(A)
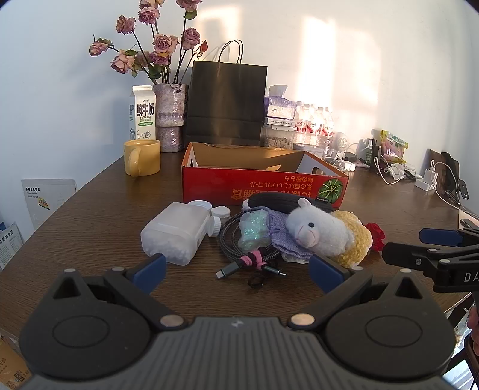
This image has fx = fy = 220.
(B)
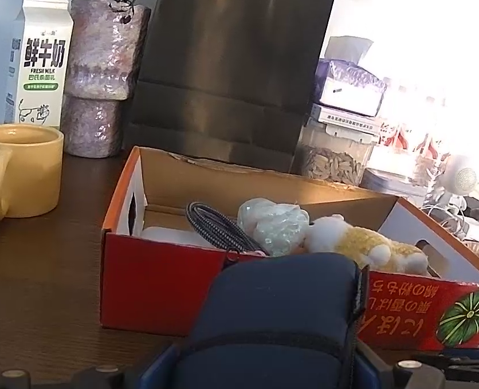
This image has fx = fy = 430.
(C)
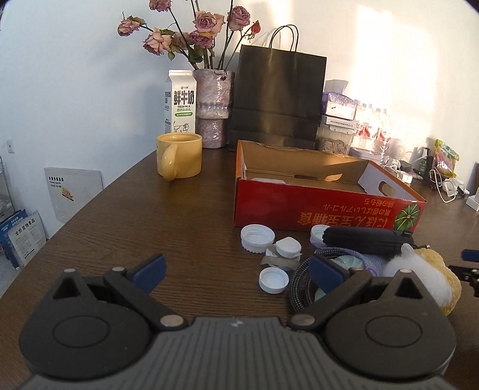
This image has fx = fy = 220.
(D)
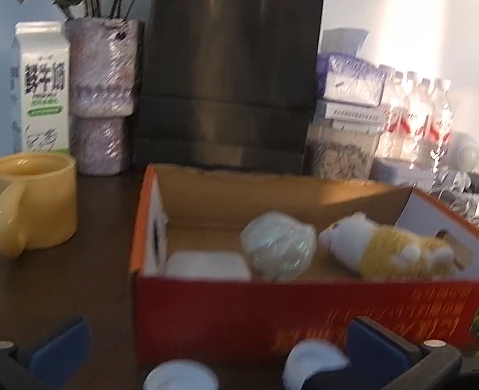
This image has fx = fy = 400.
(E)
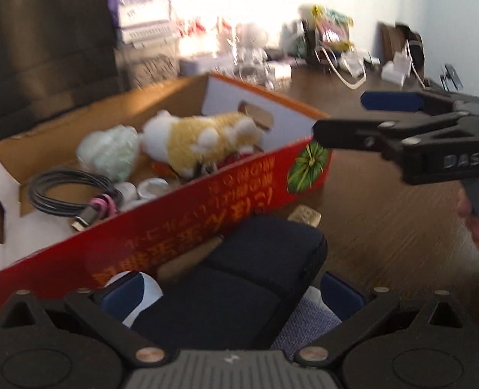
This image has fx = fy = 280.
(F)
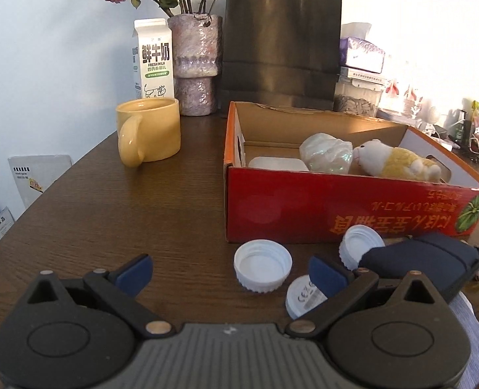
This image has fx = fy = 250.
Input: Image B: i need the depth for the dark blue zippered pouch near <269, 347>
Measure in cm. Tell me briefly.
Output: Looks like 11.3 centimeters.
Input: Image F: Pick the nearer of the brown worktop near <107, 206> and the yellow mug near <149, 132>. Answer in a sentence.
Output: The closer one is the brown worktop.
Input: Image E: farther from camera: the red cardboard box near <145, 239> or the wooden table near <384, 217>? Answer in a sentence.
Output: The wooden table is farther.
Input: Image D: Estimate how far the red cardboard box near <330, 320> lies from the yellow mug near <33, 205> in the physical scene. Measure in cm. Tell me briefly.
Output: Around 27.9 centimeters, point to point.
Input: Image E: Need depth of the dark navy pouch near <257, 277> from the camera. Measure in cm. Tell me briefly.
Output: Depth: 14.6 centimeters.
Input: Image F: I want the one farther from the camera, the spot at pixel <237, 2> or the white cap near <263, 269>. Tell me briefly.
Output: The spot at pixel <237, 2>, by depth.
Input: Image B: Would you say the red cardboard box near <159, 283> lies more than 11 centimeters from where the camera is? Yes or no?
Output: Yes.
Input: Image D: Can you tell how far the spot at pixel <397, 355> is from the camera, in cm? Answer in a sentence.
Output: The camera is 10.1 centimeters from the spot at pixel <397, 355>.
